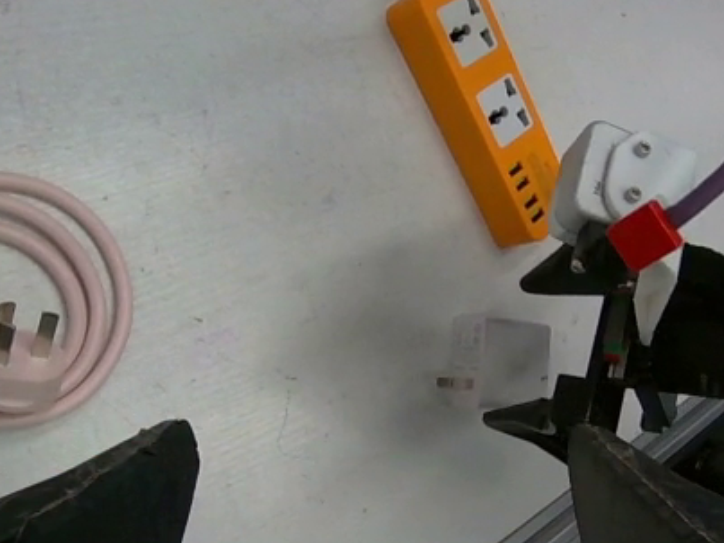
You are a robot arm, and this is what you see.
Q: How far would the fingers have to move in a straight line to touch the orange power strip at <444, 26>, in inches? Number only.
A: 12.2
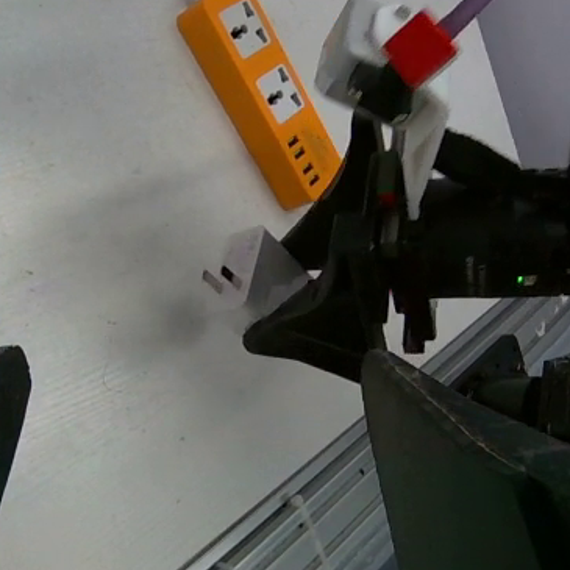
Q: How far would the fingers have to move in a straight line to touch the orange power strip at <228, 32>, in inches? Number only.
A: 12.5
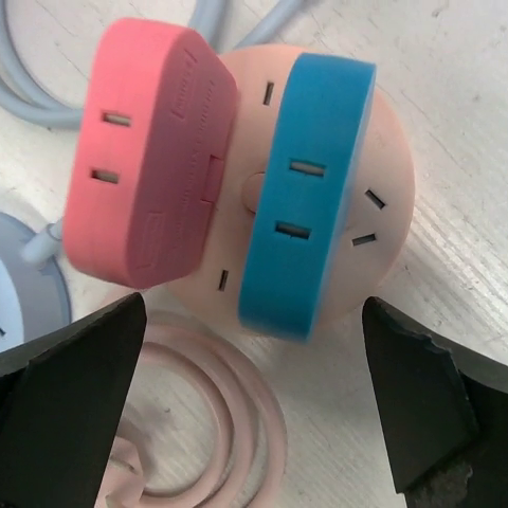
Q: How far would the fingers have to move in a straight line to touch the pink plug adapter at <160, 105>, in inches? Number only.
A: 3.2
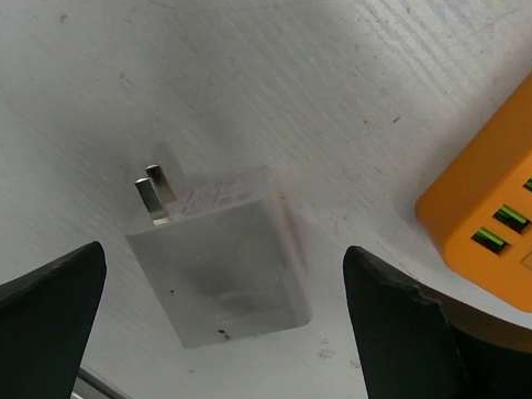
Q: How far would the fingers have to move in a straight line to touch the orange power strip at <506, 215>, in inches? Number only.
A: 3.7
